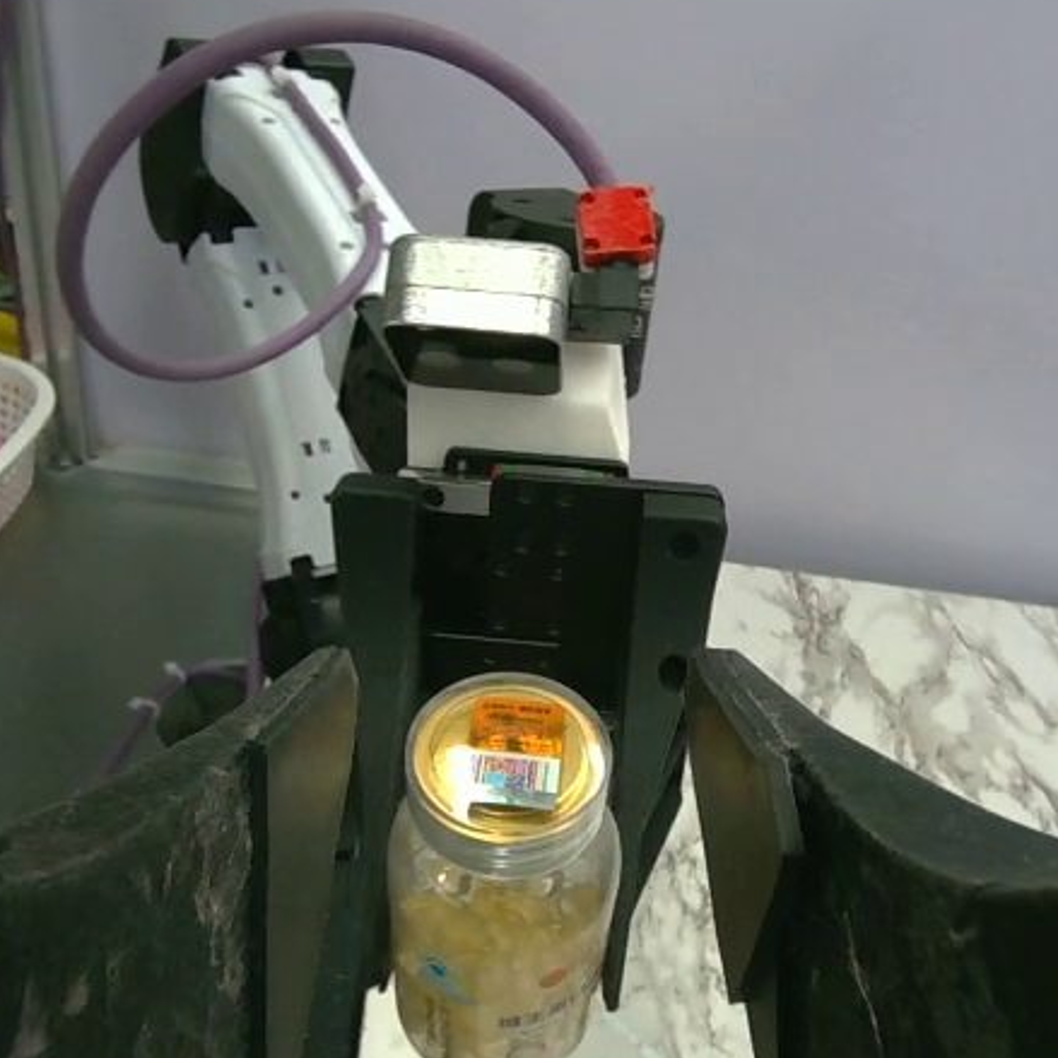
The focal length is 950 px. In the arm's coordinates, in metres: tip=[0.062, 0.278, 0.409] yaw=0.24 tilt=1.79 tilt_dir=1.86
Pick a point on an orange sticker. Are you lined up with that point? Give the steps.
Orange sticker: at (504, 724)
Spot straight below the gripper: (481, 828)
Error right in the picture ≈ 0.003 m
Error up in the picture ≈ 0.020 m
Picture right, in the arm's axes = (cos(yaw), sin(yaw)) = (cos(0.24), sin(0.24)) = (0.971, 0.238)
Picture up, in the arm's axes = (-sin(yaw), cos(yaw)) = (-0.238, 0.971)
Move = error right × picture right + error up × picture up = 0.003 × (0.971, 0.238) + 0.020 × (-0.238, 0.971) = (-0.002, 0.020) m
Target = tip + move = (0.062, 0.278) + (-0.002, 0.020) = (0.060, 0.298) m
Distance to move = √((-0.002)² + 0.020²) = 0.02010 m
Lined up (within 0.02 m)? 0.02010 ≥ 0.02, so no
